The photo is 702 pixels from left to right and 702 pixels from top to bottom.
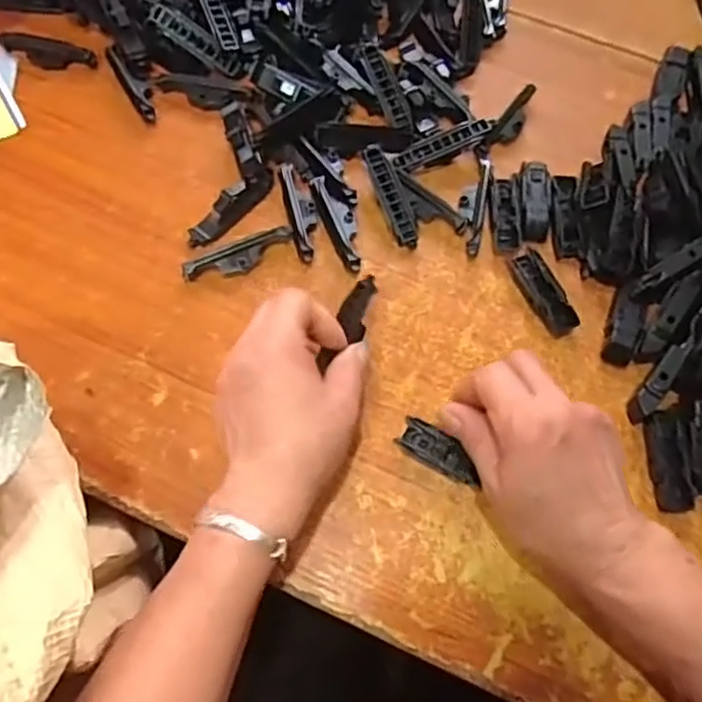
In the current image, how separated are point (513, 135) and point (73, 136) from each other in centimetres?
34.0

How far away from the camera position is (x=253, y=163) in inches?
19.22

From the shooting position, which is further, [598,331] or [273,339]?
[598,331]

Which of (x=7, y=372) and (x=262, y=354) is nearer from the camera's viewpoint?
(x=7, y=372)

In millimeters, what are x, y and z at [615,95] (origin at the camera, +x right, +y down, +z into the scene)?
(215, -208, 539)

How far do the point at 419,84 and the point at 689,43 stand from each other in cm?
23.3

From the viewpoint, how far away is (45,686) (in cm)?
24.6

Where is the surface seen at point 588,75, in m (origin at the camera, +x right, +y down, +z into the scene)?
(0.197, -0.229, 0.550)

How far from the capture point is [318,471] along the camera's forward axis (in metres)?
0.345

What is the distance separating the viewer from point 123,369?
1.454 ft

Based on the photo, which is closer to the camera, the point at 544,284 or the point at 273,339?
the point at 273,339

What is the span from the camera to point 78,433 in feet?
1.398

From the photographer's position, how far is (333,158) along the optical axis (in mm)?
499

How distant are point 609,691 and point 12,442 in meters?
0.340

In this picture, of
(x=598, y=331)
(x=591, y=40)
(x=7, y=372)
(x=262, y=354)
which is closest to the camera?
(x=7, y=372)

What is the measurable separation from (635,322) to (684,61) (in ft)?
0.783

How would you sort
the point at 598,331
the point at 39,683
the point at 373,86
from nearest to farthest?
the point at 39,683
the point at 598,331
the point at 373,86

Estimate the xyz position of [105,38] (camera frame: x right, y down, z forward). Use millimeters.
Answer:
(-205, -261, 553)

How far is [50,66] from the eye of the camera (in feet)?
1.746

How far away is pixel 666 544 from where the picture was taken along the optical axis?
1.109 ft

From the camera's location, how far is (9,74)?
52.8cm

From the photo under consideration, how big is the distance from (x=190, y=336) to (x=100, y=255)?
0.302 ft

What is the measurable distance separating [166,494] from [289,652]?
0.512 ft
